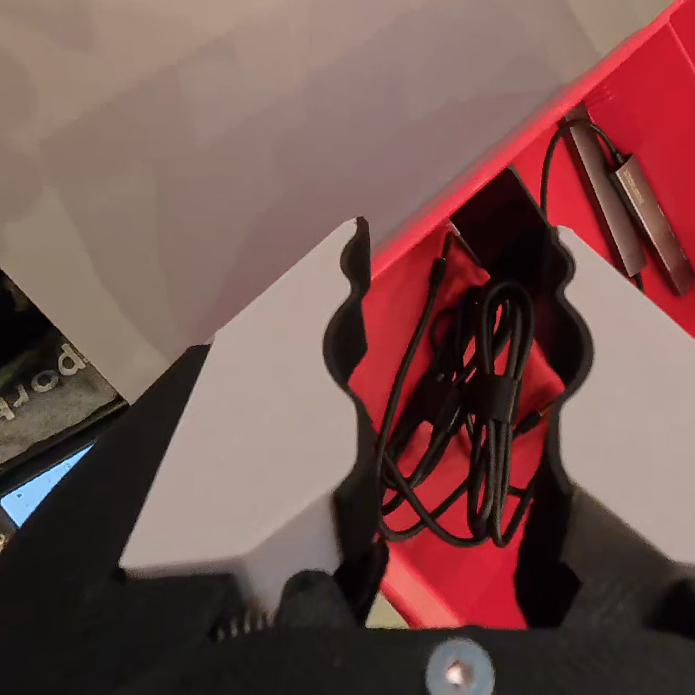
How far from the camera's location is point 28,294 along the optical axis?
10.21 inches

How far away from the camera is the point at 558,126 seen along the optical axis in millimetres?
318

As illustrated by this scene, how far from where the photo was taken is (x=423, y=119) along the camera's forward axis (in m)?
0.300

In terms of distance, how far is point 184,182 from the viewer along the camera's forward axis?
0.271 metres

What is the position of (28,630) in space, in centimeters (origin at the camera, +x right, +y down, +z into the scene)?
(-2.9, 2.6, 6.7)

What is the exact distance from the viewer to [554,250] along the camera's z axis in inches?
4.47

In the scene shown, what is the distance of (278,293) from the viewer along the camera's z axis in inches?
4.26

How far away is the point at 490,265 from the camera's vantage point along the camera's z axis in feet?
0.980

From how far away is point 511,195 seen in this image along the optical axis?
258mm

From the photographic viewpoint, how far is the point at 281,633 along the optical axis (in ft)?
0.192

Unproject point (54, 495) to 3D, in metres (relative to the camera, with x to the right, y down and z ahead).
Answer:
(-0.033, 0.016, 0.079)

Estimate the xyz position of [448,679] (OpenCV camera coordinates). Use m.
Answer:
(0.010, 0.029, 0.055)
